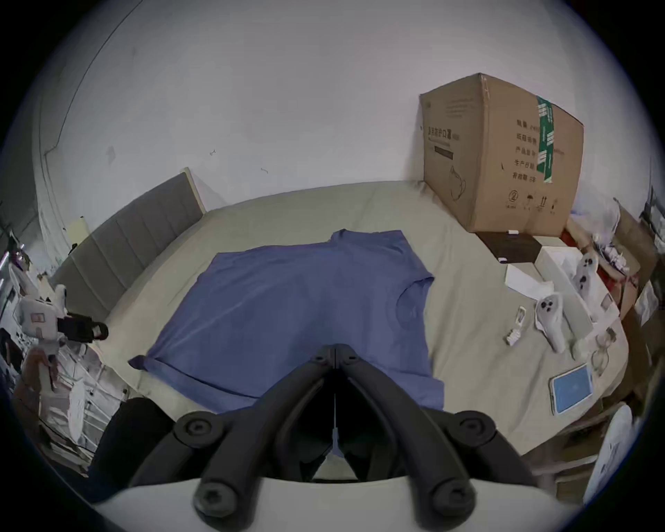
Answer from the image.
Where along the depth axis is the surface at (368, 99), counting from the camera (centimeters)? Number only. 75.4
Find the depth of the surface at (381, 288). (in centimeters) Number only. 41.4
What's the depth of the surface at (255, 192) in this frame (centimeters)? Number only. 115.6
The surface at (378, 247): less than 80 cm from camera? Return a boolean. True
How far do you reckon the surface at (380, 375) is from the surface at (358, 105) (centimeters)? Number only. 112.5
